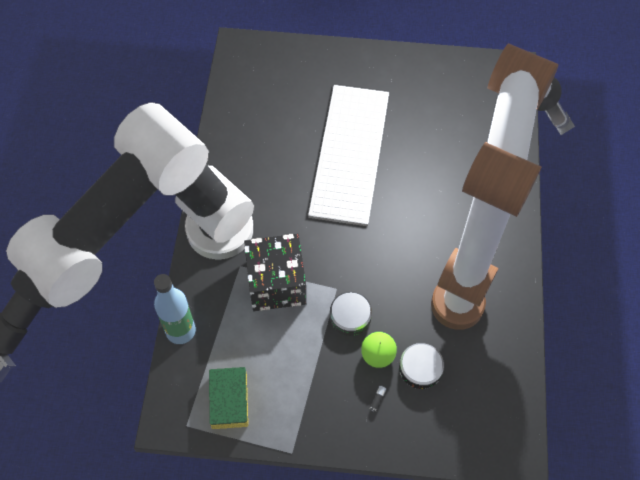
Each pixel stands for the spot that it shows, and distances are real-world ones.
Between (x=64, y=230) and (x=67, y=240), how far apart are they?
18 mm

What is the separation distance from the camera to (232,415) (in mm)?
1581

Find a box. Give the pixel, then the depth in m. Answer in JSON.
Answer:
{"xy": [275, 272], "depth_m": 1.657}

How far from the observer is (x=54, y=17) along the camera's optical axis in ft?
9.587

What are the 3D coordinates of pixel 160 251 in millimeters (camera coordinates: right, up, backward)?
(-473, -34, -2496)

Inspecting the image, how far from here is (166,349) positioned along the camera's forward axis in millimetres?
1682

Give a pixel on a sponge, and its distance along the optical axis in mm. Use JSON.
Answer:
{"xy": [228, 398], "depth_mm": 1597}

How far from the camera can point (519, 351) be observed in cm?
168.4

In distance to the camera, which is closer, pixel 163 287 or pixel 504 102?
pixel 504 102

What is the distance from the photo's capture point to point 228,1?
296.1cm

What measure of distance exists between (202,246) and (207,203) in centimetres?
17.8

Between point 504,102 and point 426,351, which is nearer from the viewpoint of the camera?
point 504,102

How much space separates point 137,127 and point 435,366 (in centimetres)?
72.1

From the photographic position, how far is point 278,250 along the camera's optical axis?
1.680 metres

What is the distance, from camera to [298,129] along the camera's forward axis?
193.5 cm

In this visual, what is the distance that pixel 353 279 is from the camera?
1.757m

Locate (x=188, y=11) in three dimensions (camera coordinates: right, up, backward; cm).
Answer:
(-45.9, 79.8, -293.8)

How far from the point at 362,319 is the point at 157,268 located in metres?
0.976

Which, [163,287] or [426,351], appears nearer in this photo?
[163,287]
